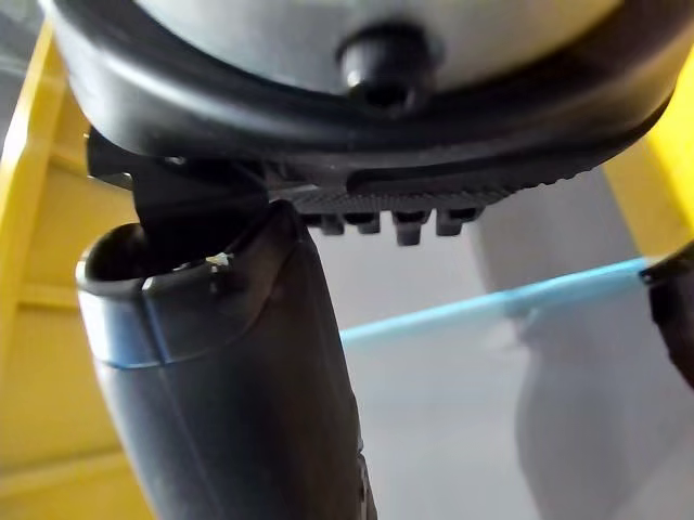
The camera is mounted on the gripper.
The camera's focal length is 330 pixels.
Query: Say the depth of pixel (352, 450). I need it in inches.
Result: 3.7 in.
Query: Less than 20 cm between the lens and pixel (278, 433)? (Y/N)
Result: Y.
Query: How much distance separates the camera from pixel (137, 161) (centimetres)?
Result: 6.9 cm.
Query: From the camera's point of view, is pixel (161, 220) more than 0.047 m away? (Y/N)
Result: Y.
